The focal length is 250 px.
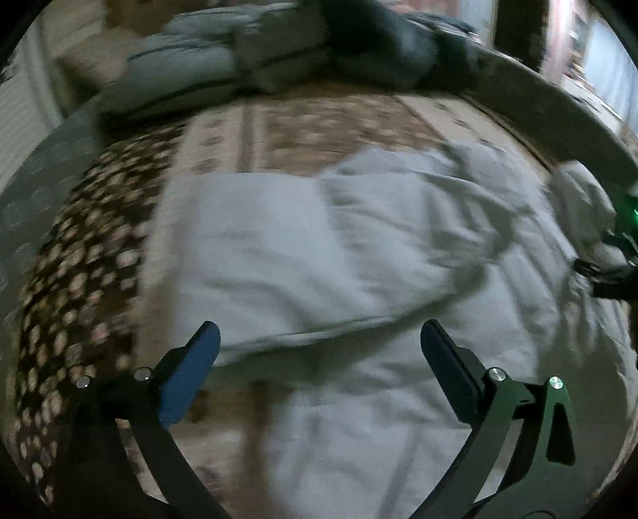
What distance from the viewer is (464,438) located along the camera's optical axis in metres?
0.140

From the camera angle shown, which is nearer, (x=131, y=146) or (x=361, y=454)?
(x=361, y=454)

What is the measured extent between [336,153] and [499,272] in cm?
33.8

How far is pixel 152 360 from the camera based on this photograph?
0.773ft

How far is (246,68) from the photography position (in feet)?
1.883

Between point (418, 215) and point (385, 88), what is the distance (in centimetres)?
66.3

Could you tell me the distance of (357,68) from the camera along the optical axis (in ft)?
1.975

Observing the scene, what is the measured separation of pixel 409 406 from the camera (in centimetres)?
17.3

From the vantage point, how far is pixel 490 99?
0.576m

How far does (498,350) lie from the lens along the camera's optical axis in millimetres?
181

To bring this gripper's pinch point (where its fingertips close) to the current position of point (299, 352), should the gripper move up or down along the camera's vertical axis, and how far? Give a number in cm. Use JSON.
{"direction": "down", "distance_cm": 4.8}

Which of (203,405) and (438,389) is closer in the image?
(438,389)

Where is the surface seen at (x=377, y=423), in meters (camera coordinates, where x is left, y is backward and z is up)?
(-0.050, -0.167, -0.136)

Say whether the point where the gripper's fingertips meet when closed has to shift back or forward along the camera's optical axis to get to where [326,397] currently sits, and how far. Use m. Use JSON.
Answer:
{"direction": "forward", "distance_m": 0.058}

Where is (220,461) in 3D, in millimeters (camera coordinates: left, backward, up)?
(97, -172, -204)

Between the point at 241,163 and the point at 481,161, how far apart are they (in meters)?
0.434

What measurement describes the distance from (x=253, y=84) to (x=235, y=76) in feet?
0.227

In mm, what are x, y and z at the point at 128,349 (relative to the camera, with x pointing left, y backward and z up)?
(253, -243, -120)

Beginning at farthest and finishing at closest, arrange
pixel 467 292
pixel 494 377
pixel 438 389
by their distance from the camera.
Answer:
pixel 467 292
pixel 438 389
pixel 494 377

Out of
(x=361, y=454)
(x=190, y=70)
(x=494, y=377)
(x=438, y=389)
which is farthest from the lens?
(x=190, y=70)

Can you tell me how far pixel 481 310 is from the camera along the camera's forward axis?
201mm

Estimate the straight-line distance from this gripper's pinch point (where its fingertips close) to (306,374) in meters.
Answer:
0.095

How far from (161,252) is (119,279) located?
3.63 inches

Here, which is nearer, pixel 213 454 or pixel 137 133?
pixel 213 454

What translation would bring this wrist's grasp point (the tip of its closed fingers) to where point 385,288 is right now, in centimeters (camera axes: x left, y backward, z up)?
(-5.5, -6.1, 1.2)

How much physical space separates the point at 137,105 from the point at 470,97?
1.197 meters

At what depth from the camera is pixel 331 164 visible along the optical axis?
16.06 inches
